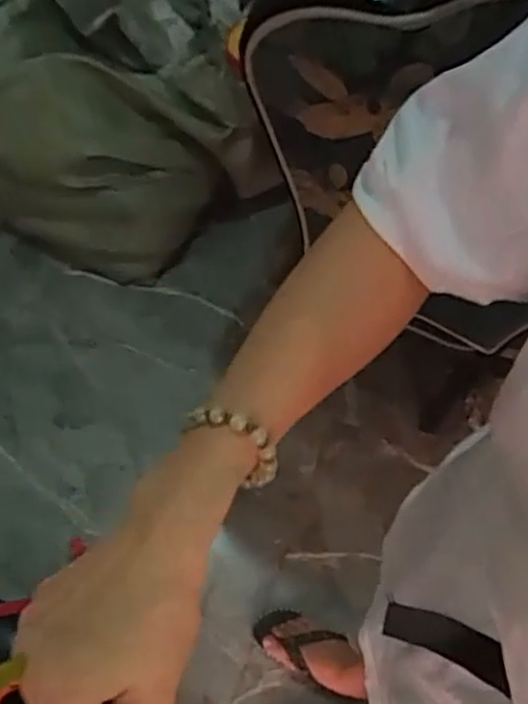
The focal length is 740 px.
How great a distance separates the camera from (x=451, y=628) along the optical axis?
0.44 m

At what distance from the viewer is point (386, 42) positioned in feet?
1.81

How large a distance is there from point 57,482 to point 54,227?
1.644ft

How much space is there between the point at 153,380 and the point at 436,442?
1.840 ft

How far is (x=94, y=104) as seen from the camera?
1388mm

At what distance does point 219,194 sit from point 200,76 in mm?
221

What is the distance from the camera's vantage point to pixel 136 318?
1.48 m

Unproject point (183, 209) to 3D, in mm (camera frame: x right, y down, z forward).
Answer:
(-158, -277, 1490)

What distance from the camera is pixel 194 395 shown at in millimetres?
1443

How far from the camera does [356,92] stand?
0.61 m

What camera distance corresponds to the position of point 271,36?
1.944ft

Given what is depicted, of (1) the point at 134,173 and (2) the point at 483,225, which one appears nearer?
(2) the point at 483,225

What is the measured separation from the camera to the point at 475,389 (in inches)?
55.06

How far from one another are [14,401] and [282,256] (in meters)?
0.60

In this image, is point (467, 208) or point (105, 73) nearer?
point (467, 208)

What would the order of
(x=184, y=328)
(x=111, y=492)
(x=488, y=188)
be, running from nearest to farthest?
(x=488, y=188) < (x=111, y=492) < (x=184, y=328)

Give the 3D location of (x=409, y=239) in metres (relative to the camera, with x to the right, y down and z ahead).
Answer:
(0.071, -0.054, 0.367)

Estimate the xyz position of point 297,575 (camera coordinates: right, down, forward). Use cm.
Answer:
(6.0, 39.8, 128.9)

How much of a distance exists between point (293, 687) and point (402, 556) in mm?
754

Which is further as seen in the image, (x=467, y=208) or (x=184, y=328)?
(x=184, y=328)

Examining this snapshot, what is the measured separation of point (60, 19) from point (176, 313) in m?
0.60

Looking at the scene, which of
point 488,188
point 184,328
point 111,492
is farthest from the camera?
point 184,328

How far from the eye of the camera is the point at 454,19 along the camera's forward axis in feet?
1.67
